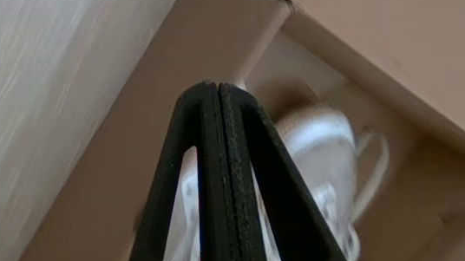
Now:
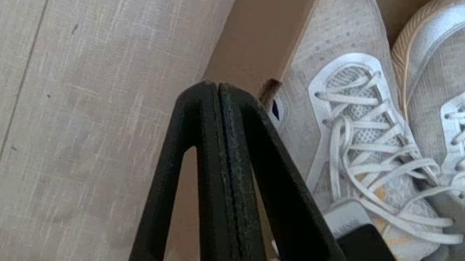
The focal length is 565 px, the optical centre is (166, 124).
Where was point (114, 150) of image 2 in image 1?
out of view
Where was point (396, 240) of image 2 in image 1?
out of view
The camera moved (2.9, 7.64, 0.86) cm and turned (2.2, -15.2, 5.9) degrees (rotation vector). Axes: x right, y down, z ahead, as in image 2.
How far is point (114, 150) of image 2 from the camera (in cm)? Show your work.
In image 1: out of view, so can't triangulate
Depth by eye ≈ 44.3 cm
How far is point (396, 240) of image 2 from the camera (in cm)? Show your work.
In image 1: out of view, so can't triangulate
Depth by eye ≈ 38.0 cm
